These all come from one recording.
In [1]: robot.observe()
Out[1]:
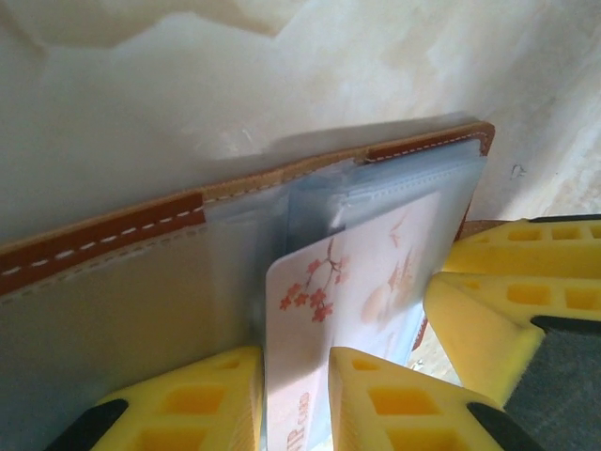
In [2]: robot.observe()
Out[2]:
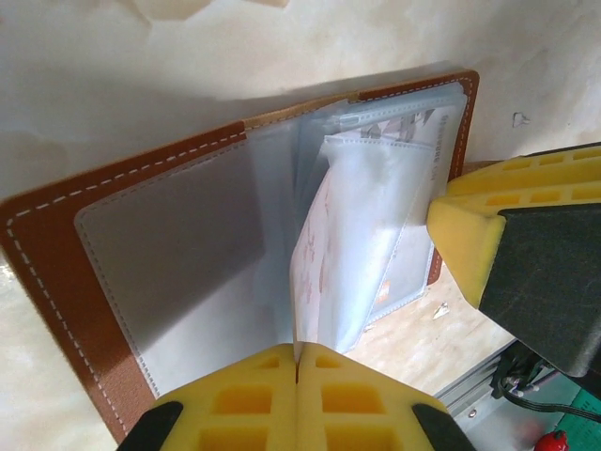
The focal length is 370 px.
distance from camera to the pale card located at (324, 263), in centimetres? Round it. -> 13 cm
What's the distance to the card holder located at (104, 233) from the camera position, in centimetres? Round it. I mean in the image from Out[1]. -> 6 cm
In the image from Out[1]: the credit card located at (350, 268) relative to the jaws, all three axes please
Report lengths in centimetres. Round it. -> Right by 1 cm, then up by 3 cm, then forward by 0 cm
